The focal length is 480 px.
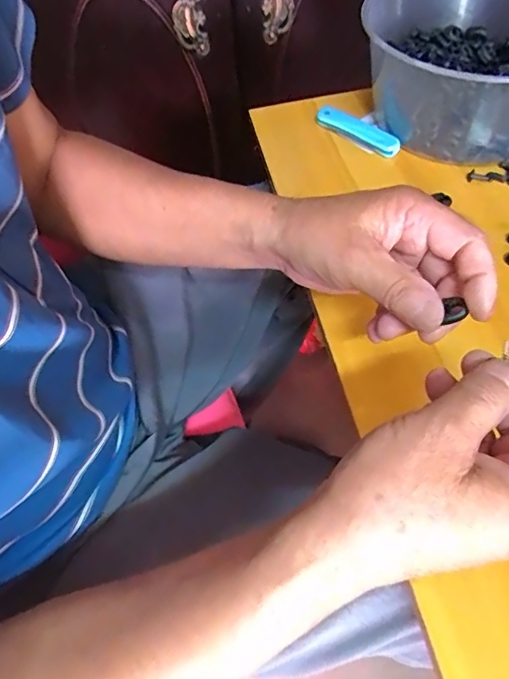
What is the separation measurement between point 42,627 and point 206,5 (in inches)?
26.52

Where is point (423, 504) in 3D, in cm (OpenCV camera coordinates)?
(6.4, 6.2, 18.8)

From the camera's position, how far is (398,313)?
0.277 m

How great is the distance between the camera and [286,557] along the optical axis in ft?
0.642

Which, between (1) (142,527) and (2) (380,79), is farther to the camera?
(2) (380,79)

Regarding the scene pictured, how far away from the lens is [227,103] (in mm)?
706

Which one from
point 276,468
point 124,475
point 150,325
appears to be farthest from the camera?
point 150,325

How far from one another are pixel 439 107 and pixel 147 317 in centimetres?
34.9

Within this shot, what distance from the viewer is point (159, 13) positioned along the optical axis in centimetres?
59.8

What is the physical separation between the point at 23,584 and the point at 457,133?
50.3 centimetres

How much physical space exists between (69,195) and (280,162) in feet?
0.705

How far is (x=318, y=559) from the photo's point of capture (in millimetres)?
190

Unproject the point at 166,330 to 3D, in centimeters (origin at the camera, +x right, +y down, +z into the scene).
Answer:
(-8.7, -0.9, 47.7)

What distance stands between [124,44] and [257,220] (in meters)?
0.474

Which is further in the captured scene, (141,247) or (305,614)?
(141,247)

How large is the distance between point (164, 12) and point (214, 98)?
0.422 ft

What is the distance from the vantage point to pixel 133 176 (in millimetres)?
357

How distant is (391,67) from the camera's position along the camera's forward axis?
1.532 ft

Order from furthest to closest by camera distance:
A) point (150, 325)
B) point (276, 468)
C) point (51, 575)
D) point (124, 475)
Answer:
1. point (150, 325)
2. point (276, 468)
3. point (124, 475)
4. point (51, 575)

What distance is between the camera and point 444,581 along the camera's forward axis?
10.97 inches

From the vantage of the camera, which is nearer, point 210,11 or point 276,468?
point 276,468

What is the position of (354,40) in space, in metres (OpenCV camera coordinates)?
(0.139, -0.417, 0.663)

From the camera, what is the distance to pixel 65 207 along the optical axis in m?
0.378
